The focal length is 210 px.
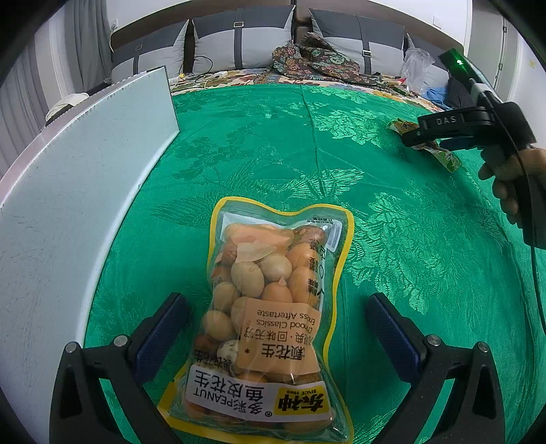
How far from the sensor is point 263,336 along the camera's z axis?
75 mm

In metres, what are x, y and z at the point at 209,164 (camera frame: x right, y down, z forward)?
(-0.063, -0.067, 0.185)

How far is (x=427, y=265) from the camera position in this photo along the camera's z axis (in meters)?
0.121

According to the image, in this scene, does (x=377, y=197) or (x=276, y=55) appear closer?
(x=377, y=197)

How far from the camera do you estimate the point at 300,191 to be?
162 millimetres

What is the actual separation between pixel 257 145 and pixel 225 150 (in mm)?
33

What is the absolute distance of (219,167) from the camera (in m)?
0.182

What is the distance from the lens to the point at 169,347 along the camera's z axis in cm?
8.1

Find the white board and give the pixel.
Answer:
(78,205)

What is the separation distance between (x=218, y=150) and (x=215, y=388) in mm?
202

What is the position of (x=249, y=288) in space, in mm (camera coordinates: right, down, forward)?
(-11, 23, 88)

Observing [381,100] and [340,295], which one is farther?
[381,100]

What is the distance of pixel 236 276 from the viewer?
0.303 feet

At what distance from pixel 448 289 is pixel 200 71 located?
1254 millimetres

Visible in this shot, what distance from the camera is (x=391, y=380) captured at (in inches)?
3.16

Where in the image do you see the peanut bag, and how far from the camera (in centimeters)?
(273, 314), 8.0 centimeters

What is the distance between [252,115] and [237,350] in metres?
0.275

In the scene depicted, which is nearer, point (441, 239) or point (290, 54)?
point (441, 239)

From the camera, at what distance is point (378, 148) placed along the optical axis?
208 mm
